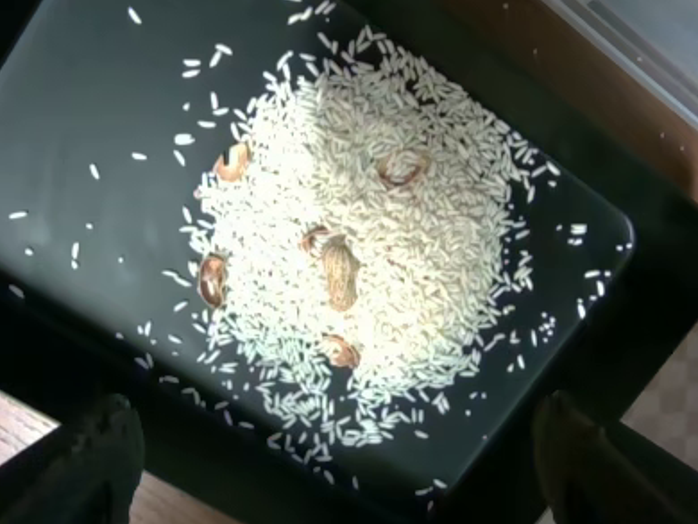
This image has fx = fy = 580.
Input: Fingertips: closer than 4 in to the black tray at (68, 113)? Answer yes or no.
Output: No
